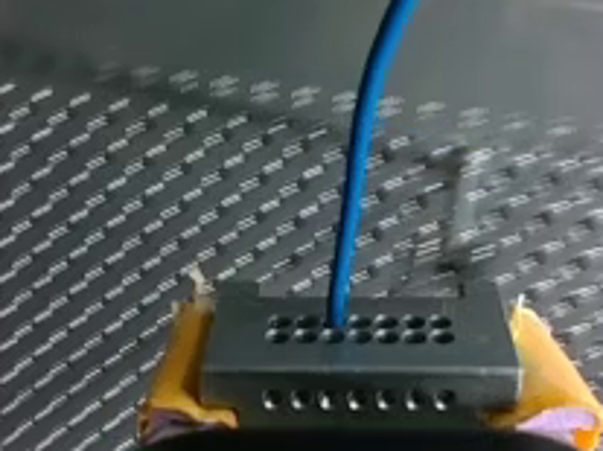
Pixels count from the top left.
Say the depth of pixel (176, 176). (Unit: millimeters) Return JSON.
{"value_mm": 440}
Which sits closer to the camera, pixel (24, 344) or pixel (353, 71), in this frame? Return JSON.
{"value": "pixel (353, 71)"}
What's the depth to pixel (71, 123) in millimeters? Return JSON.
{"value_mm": 441}
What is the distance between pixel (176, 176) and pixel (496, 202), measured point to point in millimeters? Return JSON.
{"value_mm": 158}
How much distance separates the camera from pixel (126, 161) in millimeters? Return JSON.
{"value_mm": 442}
